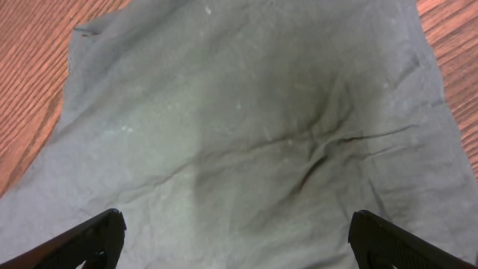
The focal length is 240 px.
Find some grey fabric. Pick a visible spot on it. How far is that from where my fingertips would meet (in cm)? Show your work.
Where the fingertips would meet: pixel (236, 222), depth ≈ 9.5 cm
Grey fabric: pixel (256, 122), depth ≈ 17.9 cm
Forward = object depth - fingertip depth = 17.9 - 9.5 = 8.4 cm
Right of the fingertips ≈ 1.5 cm
Down from the fingertips ≈ -4.3 cm
Total distance = √(forward² + right² + down²) = √(8.4² + 1.5² + (-4.3)²) = 9.6 cm
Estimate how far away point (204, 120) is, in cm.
18.7
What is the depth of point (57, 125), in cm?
21.7
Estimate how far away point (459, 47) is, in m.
0.144
